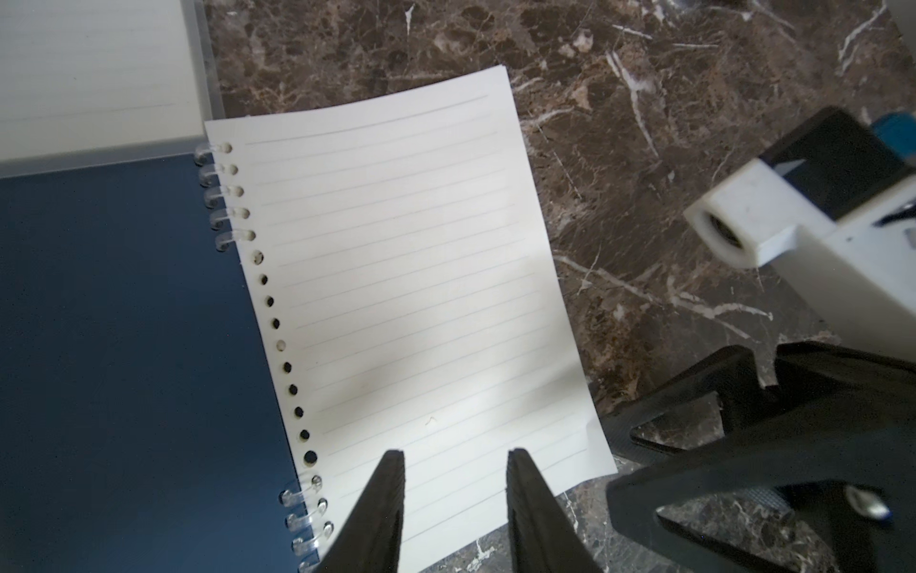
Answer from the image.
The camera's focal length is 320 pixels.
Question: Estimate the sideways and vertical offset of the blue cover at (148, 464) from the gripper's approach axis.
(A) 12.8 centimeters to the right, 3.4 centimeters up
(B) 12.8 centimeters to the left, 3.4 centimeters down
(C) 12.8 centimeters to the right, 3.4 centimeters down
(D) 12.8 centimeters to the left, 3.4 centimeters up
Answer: B

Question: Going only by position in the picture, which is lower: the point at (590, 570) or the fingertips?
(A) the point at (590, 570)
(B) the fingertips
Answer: A

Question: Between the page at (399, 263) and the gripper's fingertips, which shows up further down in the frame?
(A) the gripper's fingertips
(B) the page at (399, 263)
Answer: A

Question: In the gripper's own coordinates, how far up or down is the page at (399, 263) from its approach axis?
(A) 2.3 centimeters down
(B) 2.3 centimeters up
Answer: B

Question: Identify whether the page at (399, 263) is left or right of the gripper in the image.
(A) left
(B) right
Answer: A

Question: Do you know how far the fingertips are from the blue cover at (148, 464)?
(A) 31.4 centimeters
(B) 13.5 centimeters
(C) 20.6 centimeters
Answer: B

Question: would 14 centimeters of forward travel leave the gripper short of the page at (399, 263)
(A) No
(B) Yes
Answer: A

